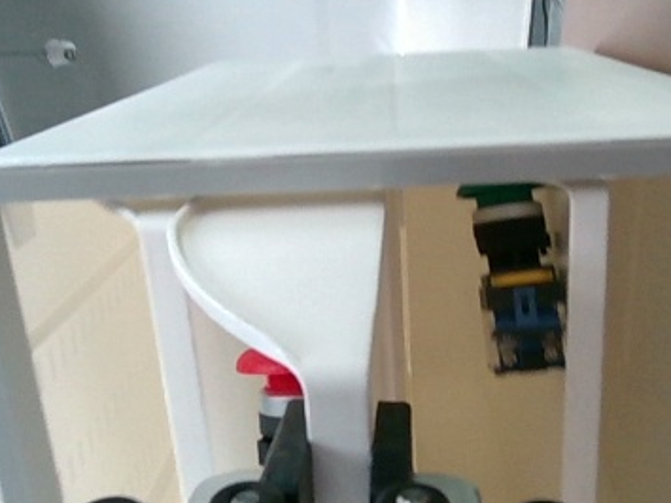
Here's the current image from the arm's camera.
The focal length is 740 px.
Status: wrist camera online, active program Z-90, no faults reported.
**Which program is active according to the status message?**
Z-90

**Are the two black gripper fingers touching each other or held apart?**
Held apart

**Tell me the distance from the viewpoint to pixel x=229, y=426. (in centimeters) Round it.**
It's roughly 25 cm from the lens.

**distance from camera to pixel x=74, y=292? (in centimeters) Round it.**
Approximately 30 cm.

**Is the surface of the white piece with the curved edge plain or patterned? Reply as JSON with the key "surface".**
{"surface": "plain"}

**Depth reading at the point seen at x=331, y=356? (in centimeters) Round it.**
Estimated at 14 cm.

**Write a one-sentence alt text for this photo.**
A close view of a white structure with a flat top, with a red-capped part and a green-topped part visible beneath it.

